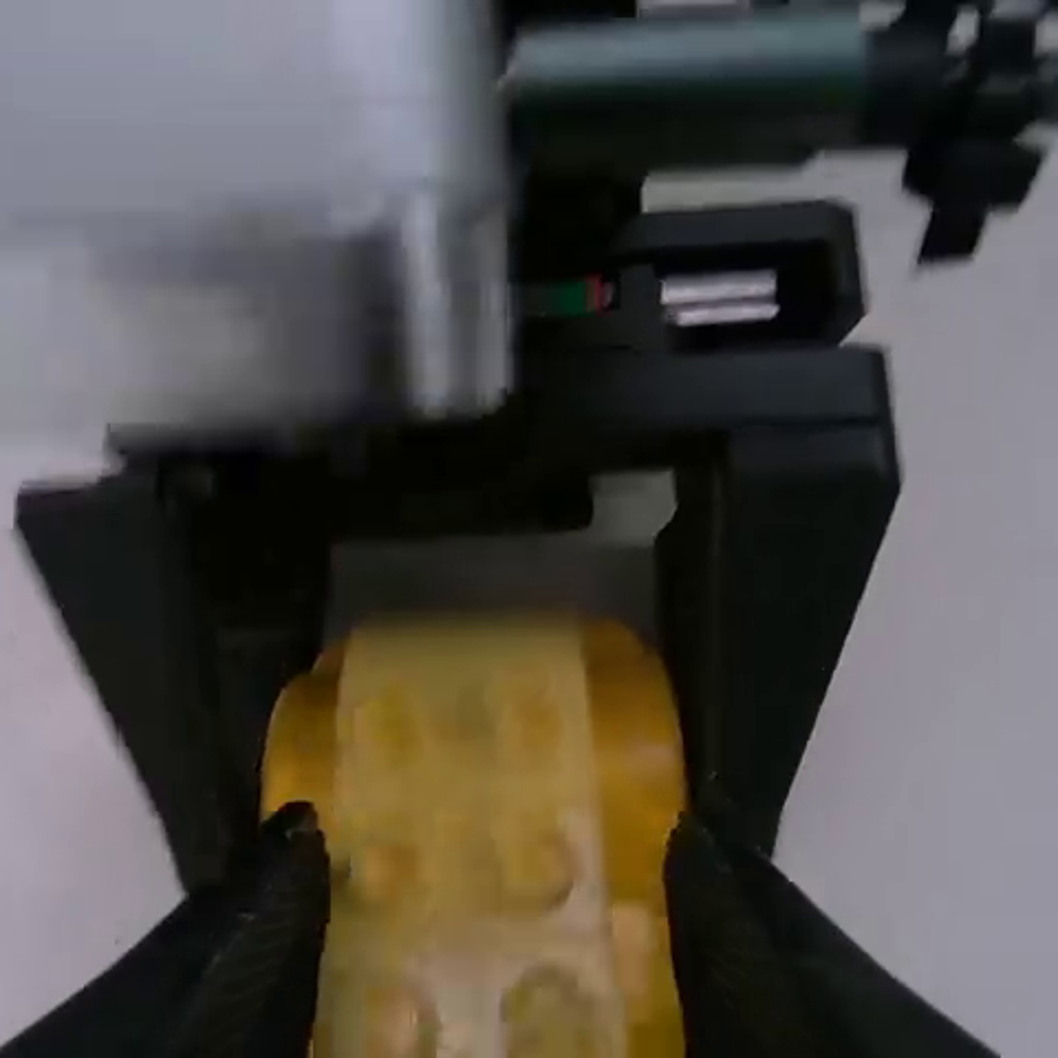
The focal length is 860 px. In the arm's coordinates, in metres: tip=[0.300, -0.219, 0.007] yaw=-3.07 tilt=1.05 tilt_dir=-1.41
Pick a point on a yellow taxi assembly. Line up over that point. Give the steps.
Yellow taxi assembly: pixel (468, 772)
Spot straight below the gripper: (500, 859)
Offset right in the image ≈ -0.004 m
Offset up in the image ≈ 0.010 m
Image right, in the arm's axes = (cos(yaw), sin(yaw)) = (cos(-3.07), sin(-3.07)) = (-0.997, -0.072)
Image up, in the arm's axes = (-sin(yaw), cos(yaw)) = (0.072, -0.997)
Move = offset right · image right + offset up · image up = -0.004 · (-0.997, -0.072) + 0.010 · (0.072, -0.997) = (0.005, -0.010) m
New position = tip + move = (0.300, -0.219) + (0.005, -0.010) = (0.305, -0.229) m
Distance to move = √(0.005² + (-0.010)²) = 0.011 m
Lined up before the move (within 0.02 m)? 0.011 < 0.02, so yes
